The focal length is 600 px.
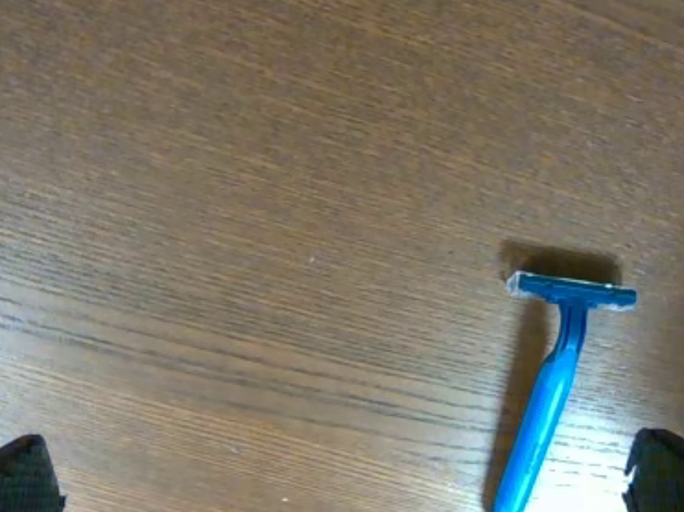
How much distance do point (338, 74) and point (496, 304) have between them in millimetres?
98

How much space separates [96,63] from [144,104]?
19 millimetres

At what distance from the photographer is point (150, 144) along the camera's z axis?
202mm

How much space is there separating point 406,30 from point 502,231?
0.244 feet

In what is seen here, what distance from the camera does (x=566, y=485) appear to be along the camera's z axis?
9.46 inches

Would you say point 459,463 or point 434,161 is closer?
point 434,161

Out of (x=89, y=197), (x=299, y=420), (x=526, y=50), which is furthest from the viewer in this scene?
(x=299, y=420)

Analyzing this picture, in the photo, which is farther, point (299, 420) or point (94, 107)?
point (299, 420)

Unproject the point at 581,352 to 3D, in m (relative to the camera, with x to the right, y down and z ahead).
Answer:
(0.089, 0.036, 0.221)

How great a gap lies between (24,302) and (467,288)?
16.3 cm

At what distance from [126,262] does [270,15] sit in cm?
9.9

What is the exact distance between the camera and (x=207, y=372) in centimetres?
22.9

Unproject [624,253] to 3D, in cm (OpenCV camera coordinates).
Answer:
(9.9, -0.1, 20.8)

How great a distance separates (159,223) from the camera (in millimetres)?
210

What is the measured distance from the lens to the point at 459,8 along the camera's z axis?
0.605 ft

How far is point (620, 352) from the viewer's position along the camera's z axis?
220 mm

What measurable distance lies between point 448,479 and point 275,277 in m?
0.11

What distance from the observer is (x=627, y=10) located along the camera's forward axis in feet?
0.60

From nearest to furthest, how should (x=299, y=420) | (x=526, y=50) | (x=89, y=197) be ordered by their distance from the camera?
(x=526, y=50), (x=89, y=197), (x=299, y=420)

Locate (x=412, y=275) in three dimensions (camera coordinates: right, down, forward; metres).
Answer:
(0.025, 0.007, 0.213)

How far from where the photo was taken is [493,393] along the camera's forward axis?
0.23 m

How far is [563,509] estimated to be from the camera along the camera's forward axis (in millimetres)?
245
